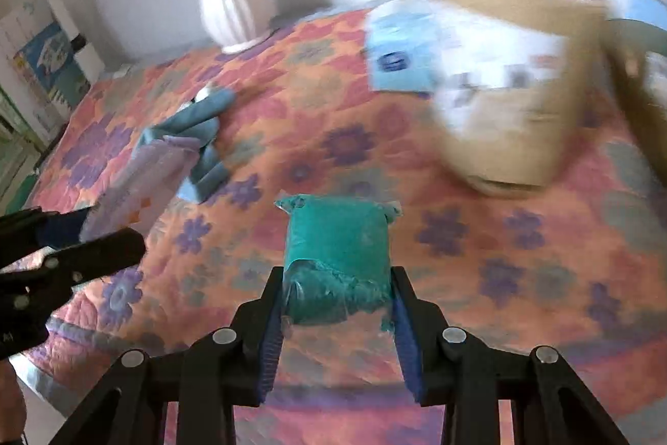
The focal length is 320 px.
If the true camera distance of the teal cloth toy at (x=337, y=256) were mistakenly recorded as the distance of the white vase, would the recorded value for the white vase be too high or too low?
too low

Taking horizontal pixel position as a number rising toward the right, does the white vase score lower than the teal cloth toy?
yes

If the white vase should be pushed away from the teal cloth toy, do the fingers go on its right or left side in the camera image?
right

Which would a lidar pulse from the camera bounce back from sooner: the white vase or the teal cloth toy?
the teal cloth toy

